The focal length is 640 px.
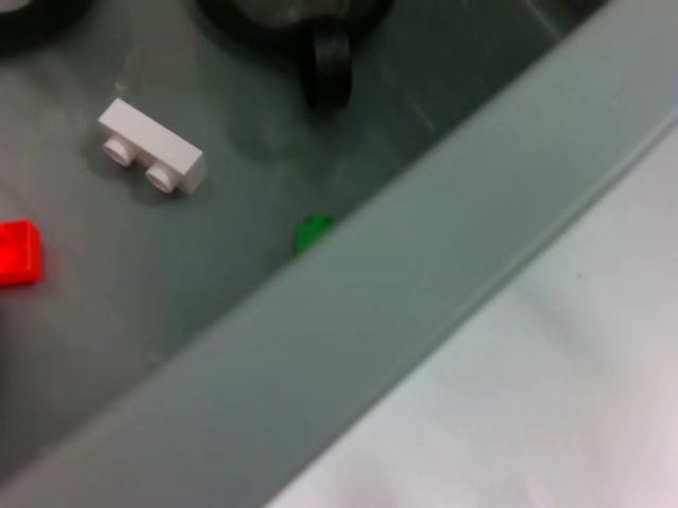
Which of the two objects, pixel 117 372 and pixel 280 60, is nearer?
pixel 117 372

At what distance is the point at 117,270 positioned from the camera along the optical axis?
0.203m

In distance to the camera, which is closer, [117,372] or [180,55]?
[117,372]

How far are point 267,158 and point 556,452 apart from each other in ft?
0.435

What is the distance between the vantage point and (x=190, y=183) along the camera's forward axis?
0.208 meters

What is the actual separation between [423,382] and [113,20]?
0.539ft

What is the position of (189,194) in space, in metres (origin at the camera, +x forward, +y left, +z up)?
(0.214, 0.047, 0.021)

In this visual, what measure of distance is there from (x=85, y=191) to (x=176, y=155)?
34 millimetres

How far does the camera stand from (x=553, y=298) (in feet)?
0.707

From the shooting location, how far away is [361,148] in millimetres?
225

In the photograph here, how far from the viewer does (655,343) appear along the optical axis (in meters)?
0.214

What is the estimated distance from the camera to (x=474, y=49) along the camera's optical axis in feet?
0.792

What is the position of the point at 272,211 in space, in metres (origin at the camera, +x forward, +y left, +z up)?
(0.215, 0.020, 0.016)

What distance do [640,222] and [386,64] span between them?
0.106 metres

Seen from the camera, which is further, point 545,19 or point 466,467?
point 545,19

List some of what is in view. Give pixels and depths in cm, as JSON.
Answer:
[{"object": "red block", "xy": [19, 255], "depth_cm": 19.0}, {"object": "white block", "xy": [152, 146], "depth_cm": 20.1}]

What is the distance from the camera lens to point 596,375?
209mm

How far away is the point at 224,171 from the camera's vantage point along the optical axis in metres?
0.218
